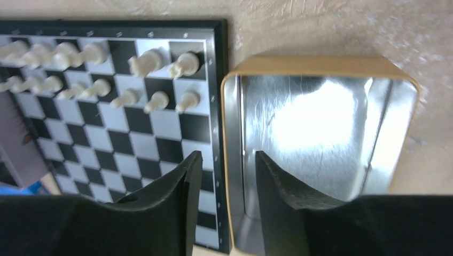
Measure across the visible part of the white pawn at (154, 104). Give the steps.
Actual size ≈ 2.5 cm
Edge pixels: (146, 113), (165, 94)
Apparent size = √((165 - 146)² + (113 - 94)²) = 27 px
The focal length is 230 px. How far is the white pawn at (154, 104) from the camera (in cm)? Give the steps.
Distance from the camera = focal length × actual size / apparent size = 230 × 2.5 / 27 = 21.3 cm
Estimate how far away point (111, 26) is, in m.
0.197
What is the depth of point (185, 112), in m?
0.217
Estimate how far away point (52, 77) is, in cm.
24.2
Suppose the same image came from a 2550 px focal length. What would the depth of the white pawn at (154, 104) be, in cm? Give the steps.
Distance from the camera = focal length × actual size / apparent size = 2550 × 2.5 / 27 = 236.1 cm
